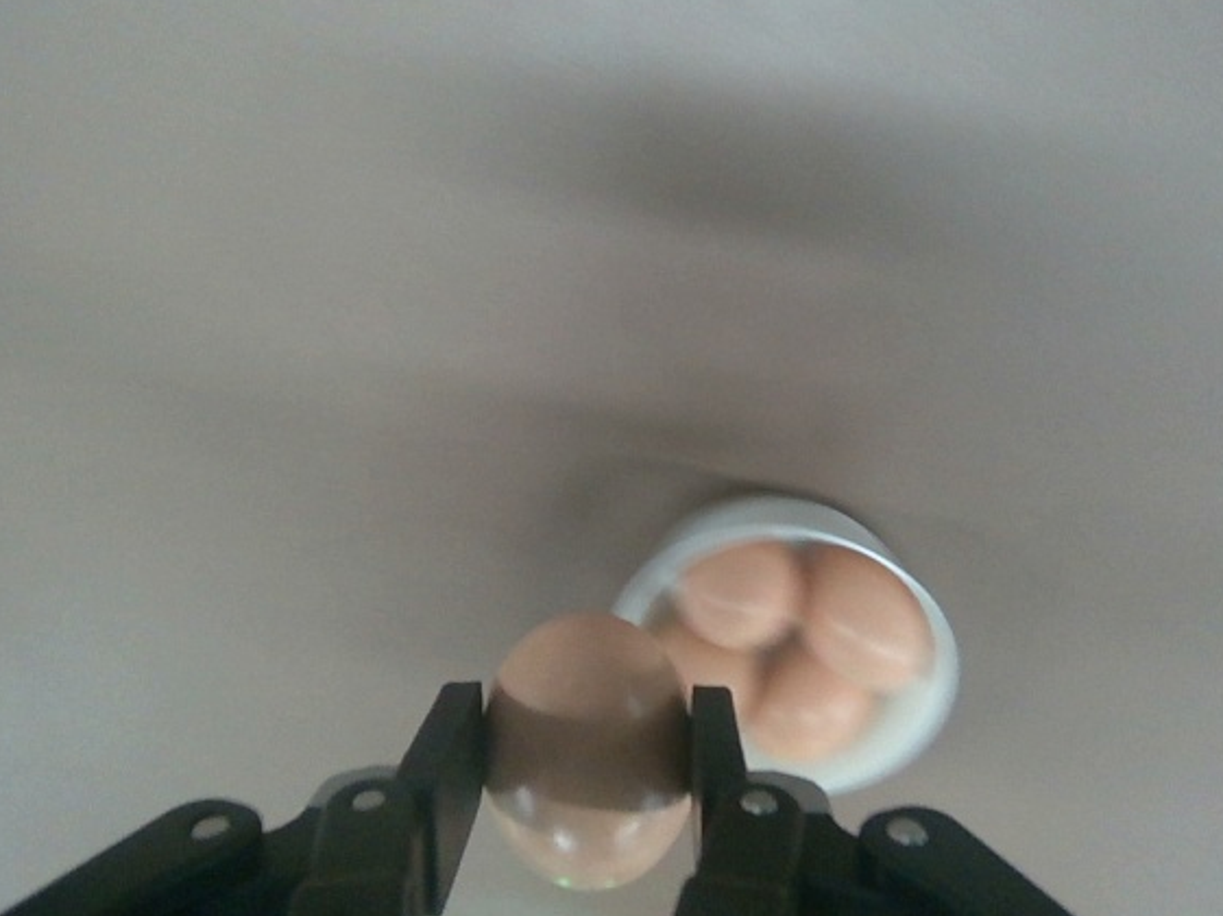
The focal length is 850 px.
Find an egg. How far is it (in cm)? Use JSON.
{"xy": [585, 709], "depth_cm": 14.4}
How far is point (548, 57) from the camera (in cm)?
27.0
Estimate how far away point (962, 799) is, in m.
0.378
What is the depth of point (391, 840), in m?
0.109
